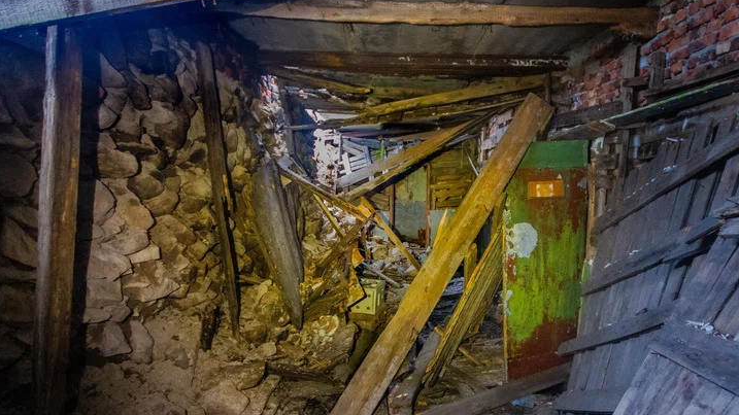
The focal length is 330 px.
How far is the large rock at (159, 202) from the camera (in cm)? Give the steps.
Endpoints: (149, 210), (178, 195)
Real size ≈ 24.5 cm
Size in the image = √((178 - 149)² + (210 - 195)²) = 33 px
Distance from the camera = focal length · real size / size in the image = 330 · 24.5 / 33 = 245.0 cm
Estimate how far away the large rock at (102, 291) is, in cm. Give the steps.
Endpoints: (86, 293), (122, 293)
Real size ≈ 22.5 cm
Size in the image = 122 - 86 = 36 px
Distance from the camera = focal length · real size / size in the image = 330 · 22.5 / 36 = 206.2 cm
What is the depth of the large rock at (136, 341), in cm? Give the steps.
Endpoints: (135, 320), (144, 363)
Real size ≈ 29.7 cm
Size in the image = √((144 - 135)² + (363 - 320)²) = 44 px
Distance from the camera = focal length · real size / size in the image = 330 · 29.7 / 44 = 222.8 cm
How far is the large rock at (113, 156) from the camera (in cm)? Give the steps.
Endpoints: (106, 132), (106, 177)
Real size ≈ 29.3 cm
Size in the image = 177 - 132 = 45 px
Distance from the camera = focal length · real size / size in the image = 330 · 29.3 / 45 = 214.9 cm
